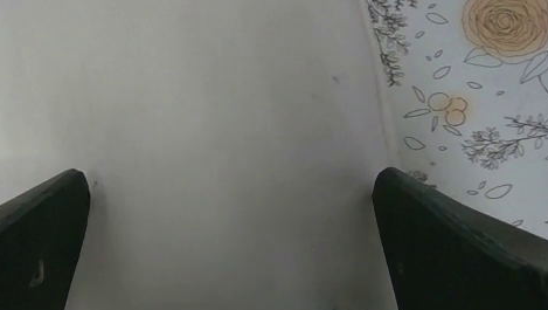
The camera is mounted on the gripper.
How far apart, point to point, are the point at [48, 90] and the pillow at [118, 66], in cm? I get 2.5 centimetres.
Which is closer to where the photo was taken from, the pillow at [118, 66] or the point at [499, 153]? the pillow at [118, 66]
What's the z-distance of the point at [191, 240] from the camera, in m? Roughly 0.150 metres.
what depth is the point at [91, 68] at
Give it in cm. 16.0 centimetres or so.
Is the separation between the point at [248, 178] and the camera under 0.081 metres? no
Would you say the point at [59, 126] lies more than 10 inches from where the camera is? no
